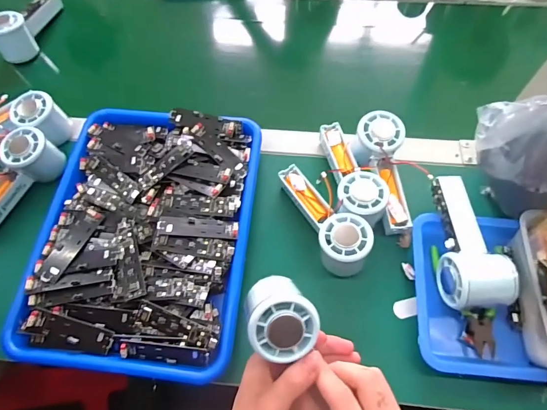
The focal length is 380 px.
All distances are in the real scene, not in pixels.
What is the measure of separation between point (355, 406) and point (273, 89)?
0.92 m

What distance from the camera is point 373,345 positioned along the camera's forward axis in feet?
1.41

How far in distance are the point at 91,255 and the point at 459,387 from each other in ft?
1.42

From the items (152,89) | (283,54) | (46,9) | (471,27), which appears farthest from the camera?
(283,54)

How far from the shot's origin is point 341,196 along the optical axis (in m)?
0.44

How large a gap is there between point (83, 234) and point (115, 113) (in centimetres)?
19.7

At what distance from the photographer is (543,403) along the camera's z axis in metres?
0.39

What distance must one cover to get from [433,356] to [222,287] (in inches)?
9.37

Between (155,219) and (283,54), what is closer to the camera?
(155,219)

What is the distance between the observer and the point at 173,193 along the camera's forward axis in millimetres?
462

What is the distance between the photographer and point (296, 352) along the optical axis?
11.99 inches

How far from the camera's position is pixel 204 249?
43.1cm

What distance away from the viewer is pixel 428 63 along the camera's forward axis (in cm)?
81.2

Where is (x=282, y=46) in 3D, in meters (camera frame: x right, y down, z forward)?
(0.023, -0.432, 1.023)

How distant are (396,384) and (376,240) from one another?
16.3cm

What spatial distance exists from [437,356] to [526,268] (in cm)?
13.1

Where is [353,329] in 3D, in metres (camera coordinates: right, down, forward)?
(0.092, 0.144, 0.438)

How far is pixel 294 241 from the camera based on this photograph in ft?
1.58

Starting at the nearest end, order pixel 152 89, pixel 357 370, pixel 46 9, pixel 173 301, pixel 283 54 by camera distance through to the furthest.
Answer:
pixel 357 370 < pixel 173 301 < pixel 46 9 < pixel 152 89 < pixel 283 54

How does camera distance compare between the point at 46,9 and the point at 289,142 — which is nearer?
the point at 289,142

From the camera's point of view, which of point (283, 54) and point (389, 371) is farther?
point (283, 54)

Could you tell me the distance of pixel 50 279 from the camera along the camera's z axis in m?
0.41

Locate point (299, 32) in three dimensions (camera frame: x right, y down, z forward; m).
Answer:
(0.069, -0.462, 1.010)
